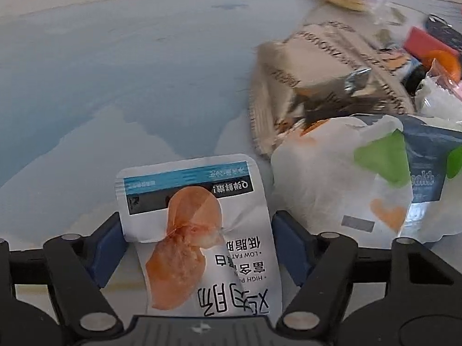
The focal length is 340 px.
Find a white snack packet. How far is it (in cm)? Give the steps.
Location: (194, 220)
Endpoints: (138, 256), (272, 234)
Size in the image = √((272 - 138)² + (256 - 234)²) = 136 px
Actual size ≈ 5.1 cm
Depth = focal length × actual size / size in the image = 340 × 5.1 / 136 = 12.7 cm
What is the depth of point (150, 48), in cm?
27.9
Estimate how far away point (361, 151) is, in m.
0.130
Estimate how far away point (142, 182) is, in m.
0.127
